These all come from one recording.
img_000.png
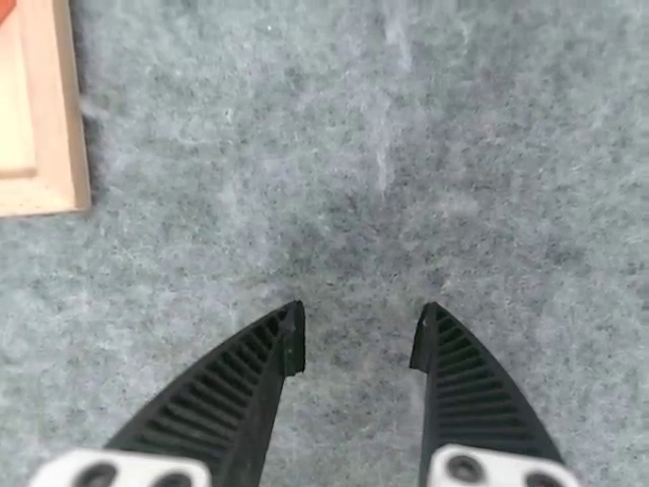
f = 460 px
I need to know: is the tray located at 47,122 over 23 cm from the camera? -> no
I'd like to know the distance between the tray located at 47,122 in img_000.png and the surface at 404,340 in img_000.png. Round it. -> Roughly 12 cm in a straight line.
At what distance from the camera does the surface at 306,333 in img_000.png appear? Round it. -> The depth is 13 cm.
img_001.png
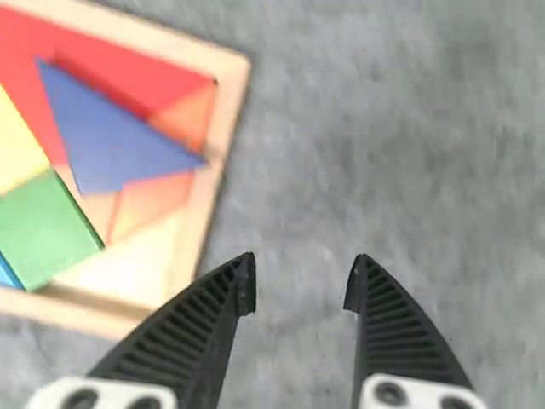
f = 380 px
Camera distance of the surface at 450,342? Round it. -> Approximately 18 cm.
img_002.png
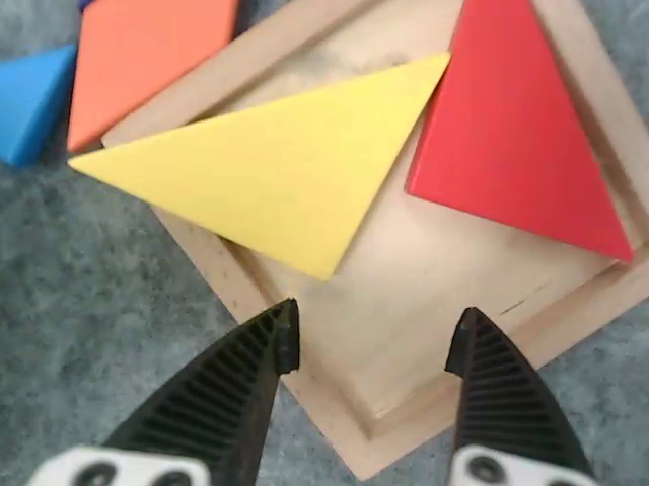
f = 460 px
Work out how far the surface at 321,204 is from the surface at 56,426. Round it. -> That's roughly 10 cm.
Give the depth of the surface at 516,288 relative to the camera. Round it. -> 14 cm from the camera.
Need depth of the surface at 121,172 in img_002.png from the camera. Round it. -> The camera is 11 cm from the surface at 121,172 in img_002.png.
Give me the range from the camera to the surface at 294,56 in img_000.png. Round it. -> Depth: 13 cm.
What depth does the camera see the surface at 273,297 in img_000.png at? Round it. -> Around 14 cm.
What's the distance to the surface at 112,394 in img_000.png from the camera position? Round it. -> 14 cm or so.
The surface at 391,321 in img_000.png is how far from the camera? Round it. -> It's 14 cm away.
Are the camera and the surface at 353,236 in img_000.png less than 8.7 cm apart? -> no
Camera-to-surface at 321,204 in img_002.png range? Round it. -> The surface at 321,204 in img_002.png sits about 13 cm away.
